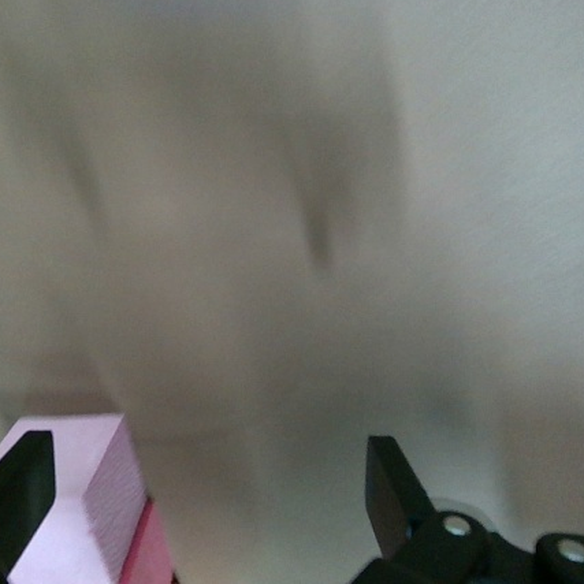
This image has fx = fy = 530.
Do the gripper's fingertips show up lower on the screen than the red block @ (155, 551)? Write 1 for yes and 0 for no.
0
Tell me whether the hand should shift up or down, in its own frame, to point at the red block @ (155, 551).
Down
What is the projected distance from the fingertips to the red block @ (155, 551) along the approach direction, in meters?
Around 0.121 m
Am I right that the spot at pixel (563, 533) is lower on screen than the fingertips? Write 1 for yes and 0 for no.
1
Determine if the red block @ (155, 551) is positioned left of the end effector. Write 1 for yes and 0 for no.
1
